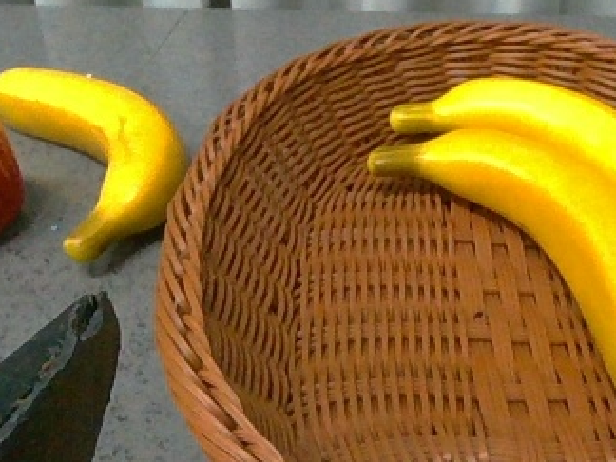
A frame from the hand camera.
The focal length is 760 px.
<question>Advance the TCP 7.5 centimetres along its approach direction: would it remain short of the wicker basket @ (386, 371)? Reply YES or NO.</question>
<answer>YES</answer>
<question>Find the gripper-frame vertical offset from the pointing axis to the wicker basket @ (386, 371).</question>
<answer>14.4 centimetres down</answer>
